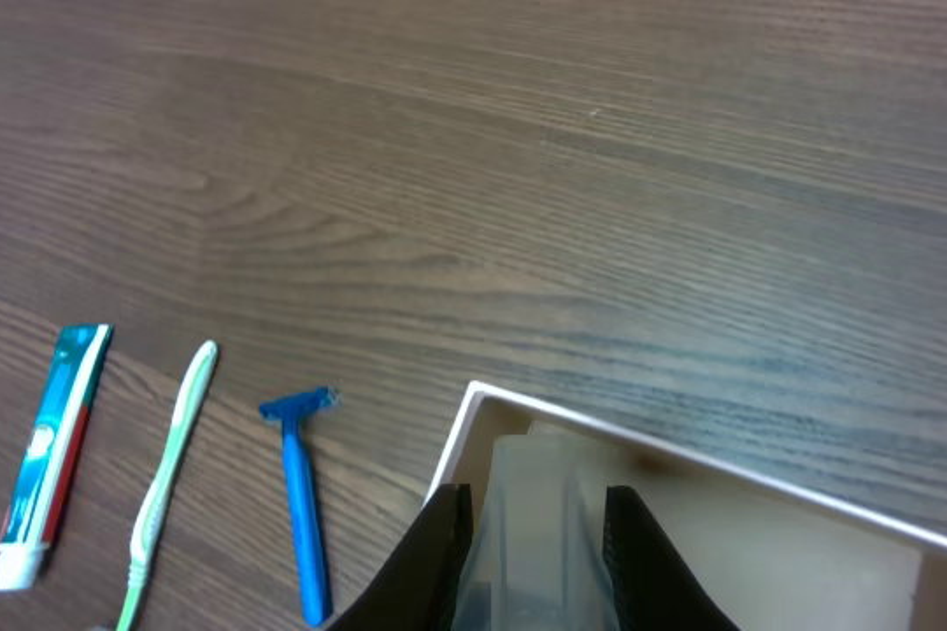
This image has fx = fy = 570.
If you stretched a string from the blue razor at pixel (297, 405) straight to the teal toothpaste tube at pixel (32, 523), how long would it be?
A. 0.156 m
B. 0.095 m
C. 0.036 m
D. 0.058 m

A

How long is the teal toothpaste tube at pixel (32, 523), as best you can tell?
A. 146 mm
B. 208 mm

A

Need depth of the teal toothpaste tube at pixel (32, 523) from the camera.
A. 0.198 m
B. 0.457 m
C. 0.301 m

C

